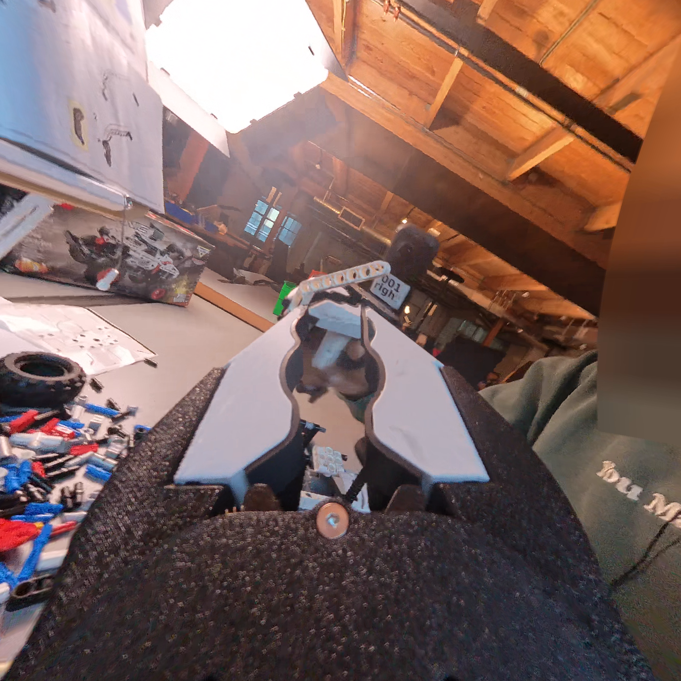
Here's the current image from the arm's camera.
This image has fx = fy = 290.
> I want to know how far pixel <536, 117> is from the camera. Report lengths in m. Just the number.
2.968
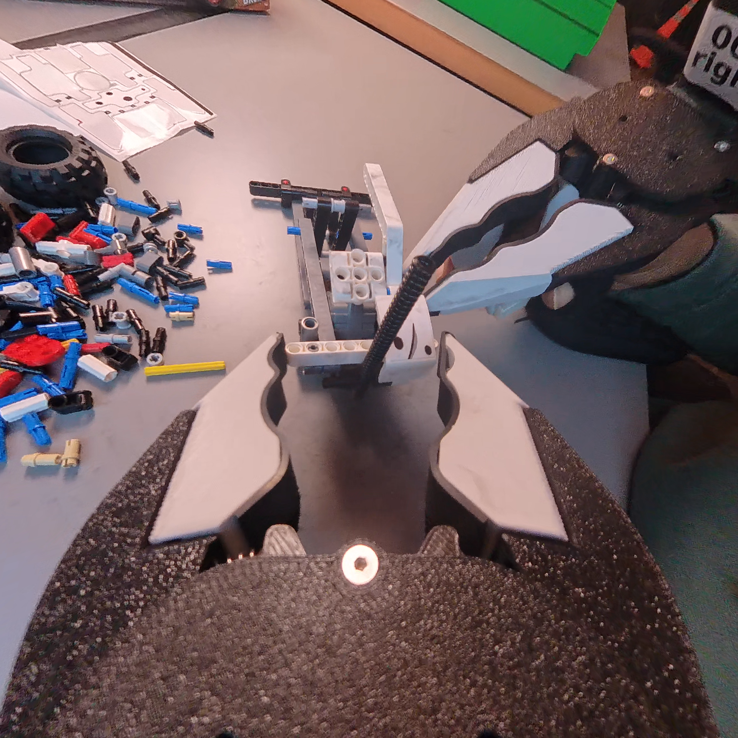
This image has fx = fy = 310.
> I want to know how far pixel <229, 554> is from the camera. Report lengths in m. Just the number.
0.062
